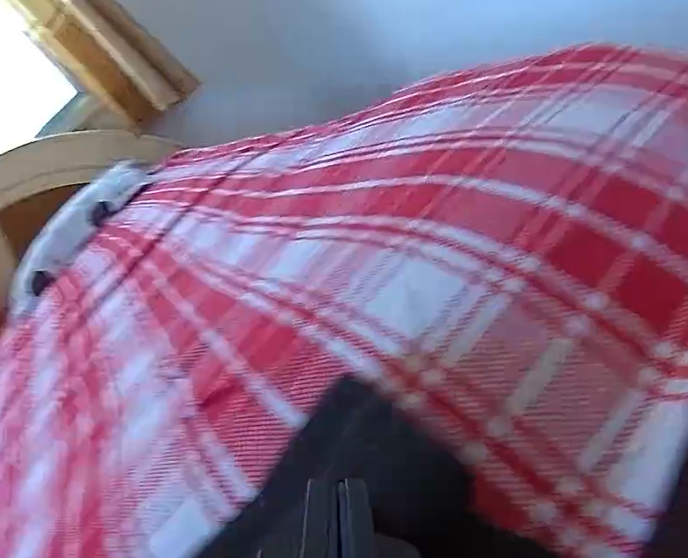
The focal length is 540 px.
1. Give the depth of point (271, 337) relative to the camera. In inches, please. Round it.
13in
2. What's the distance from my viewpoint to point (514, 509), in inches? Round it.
7in
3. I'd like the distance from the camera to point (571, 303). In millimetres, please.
229mm
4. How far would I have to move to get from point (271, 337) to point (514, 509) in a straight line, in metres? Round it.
0.19m
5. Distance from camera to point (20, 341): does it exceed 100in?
no
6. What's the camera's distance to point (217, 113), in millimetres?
1986mm
